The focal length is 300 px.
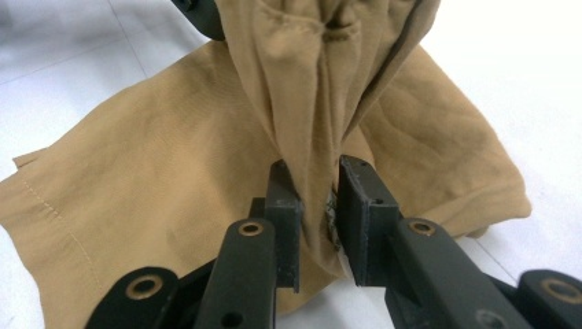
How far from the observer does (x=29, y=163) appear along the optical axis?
159mm

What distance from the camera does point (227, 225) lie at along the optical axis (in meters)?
0.125

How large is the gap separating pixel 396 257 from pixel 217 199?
0.285ft

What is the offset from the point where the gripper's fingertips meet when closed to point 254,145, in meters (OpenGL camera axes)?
(-0.027, 0.016, -0.037)

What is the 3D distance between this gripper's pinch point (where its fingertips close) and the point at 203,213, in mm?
52

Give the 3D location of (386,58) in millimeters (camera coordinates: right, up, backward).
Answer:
(25, 27, -77)

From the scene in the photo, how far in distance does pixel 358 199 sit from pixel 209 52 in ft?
0.454

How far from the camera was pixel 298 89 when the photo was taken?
0.071 metres

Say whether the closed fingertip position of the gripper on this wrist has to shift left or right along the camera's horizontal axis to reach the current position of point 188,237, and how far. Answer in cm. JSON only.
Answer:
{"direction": "left", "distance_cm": 5.1}

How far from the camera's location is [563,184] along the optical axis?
14.1cm

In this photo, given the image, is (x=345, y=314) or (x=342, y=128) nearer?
(x=342, y=128)

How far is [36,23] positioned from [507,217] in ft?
1.130

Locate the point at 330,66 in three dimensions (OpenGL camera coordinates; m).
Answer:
(0.009, 0.023, -0.070)

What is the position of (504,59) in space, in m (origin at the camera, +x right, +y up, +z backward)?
(0.137, 0.067, -0.189)

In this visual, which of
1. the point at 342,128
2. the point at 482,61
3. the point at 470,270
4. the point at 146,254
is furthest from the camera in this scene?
the point at 482,61

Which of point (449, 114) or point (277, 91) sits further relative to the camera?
point (449, 114)

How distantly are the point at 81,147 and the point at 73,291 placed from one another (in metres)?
0.070

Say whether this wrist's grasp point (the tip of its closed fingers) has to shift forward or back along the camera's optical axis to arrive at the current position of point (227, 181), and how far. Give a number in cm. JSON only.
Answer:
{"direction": "forward", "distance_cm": 2.7}

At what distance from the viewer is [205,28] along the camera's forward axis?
0.461ft

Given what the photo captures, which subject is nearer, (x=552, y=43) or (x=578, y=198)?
(x=578, y=198)

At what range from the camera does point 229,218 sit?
127mm

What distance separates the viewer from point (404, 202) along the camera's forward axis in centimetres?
12.3

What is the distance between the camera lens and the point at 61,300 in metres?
0.129

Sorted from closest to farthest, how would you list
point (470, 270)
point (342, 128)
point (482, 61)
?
point (470, 270)
point (342, 128)
point (482, 61)

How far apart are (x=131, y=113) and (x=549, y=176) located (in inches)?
8.55

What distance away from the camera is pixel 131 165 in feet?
0.505

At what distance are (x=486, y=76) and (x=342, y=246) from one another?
160 mm
